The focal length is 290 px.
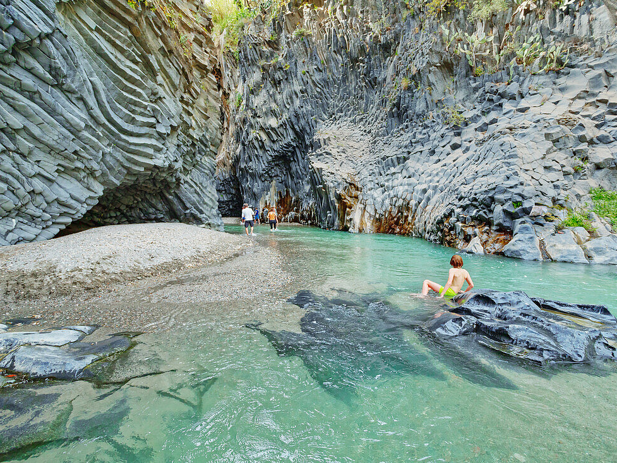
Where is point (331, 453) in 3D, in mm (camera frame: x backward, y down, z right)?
(-2042, 1576, 168)

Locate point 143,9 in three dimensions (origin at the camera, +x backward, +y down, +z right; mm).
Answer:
(-11147, -8484, -6320)

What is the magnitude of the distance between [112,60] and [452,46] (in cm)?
1724

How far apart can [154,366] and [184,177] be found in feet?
46.1

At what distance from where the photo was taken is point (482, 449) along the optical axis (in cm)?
200

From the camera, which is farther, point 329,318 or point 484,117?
point 484,117

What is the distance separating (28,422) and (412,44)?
2387 cm

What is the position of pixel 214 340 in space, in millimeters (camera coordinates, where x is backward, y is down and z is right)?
(-3778, 1424, -1223)

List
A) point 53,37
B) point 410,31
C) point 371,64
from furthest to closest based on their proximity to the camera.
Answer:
1. point 371,64
2. point 410,31
3. point 53,37

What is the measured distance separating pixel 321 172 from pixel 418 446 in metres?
22.6

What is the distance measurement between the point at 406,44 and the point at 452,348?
22.4 m

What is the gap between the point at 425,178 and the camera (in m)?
16.2

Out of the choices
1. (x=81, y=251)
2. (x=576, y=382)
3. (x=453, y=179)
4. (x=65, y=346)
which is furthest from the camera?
(x=453, y=179)

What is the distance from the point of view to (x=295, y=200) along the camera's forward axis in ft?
105

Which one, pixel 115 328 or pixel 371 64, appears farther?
pixel 371 64

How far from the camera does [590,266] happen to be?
8190mm

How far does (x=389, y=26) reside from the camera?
69.1ft

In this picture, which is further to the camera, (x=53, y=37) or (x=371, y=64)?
(x=371, y=64)

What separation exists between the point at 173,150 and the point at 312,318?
12330 mm

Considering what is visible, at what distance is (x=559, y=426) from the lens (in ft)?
7.19

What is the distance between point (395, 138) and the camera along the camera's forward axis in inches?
815

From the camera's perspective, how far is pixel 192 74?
1553cm

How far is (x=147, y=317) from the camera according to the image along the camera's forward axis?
4.58 meters
